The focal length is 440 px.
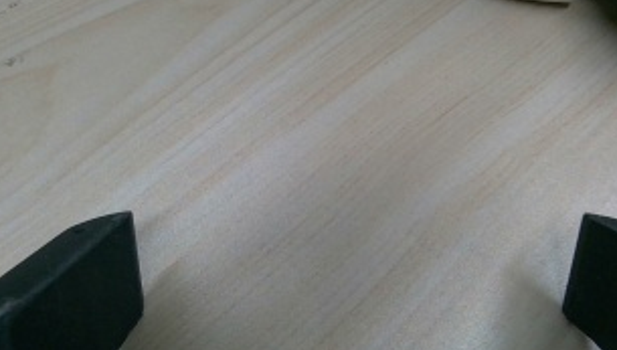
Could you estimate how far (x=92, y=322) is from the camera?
0.222ft

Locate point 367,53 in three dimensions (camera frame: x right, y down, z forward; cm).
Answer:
(1.8, -3.7, 13.5)

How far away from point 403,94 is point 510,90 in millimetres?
31

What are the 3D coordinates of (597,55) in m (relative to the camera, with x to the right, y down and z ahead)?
(0.088, -0.036, 0.134)

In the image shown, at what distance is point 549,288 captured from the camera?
0.326 ft

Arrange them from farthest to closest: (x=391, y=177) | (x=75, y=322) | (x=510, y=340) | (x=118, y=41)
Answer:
(x=118, y=41)
(x=391, y=177)
(x=510, y=340)
(x=75, y=322)

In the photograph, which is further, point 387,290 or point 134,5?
point 134,5

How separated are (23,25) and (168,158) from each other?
0.07 m

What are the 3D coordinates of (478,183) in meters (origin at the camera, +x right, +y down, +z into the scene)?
(0.044, 0.002, 0.113)

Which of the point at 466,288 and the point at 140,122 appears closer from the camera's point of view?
the point at 466,288

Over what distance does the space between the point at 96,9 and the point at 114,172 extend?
6.4 centimetres

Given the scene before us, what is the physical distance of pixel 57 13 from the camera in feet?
0.47

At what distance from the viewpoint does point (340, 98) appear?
0.415 ft

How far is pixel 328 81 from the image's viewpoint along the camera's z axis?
129mm

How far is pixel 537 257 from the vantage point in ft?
0.34

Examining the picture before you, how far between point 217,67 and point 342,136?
44mm

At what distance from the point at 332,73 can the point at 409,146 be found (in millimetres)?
32

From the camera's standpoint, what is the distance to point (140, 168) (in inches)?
4.57

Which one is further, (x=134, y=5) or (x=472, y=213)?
(x=134, y=5)

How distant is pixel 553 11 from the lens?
5.62 inches

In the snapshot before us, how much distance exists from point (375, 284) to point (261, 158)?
4.4 centimetres

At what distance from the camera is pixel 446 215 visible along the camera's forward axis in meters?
0.11

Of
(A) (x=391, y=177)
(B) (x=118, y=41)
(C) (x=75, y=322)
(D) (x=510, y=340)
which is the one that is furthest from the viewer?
(B) (x=118, y=41)
